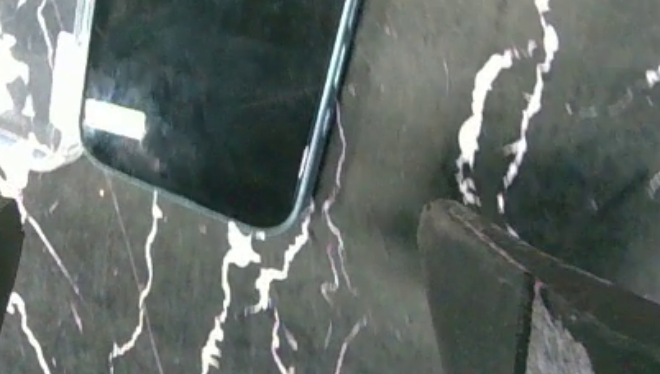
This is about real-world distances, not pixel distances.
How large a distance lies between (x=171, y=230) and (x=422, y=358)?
0.08 m

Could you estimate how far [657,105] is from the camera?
149 mm

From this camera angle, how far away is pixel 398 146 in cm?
17.3

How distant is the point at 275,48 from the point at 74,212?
9.4cm

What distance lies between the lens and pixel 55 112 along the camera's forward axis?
211mm

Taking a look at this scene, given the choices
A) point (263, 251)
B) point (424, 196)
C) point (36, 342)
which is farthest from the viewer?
point (36, 342)

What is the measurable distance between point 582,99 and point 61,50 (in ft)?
0.47

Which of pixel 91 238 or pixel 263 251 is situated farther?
pixel 91 238

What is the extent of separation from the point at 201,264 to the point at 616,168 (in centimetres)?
11.3

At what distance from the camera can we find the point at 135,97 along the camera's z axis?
0.611ft

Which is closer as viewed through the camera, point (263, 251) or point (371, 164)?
point (371, 164)

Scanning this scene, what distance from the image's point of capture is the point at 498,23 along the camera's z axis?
0.16 m

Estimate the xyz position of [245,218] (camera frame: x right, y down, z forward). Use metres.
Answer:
(-0.022, 0.008, 0.184)

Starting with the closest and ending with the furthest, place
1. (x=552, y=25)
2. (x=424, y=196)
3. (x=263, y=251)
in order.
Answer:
(x=552, y=25) → (x=424, y=196) → (x=263, y=251)

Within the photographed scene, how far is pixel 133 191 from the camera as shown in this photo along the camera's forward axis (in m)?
0.21

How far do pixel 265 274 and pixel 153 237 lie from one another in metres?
0.04

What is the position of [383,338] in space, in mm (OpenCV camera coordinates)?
(13, 39, 189)

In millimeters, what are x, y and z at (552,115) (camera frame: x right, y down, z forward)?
(47, -16, 158)

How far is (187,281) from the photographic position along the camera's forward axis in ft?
0.69

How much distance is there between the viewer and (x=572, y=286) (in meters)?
0.10

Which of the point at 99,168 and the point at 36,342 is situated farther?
the point at 36,342

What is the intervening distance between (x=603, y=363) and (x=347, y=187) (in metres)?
0.11

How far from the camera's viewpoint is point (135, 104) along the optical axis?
0.19 metres
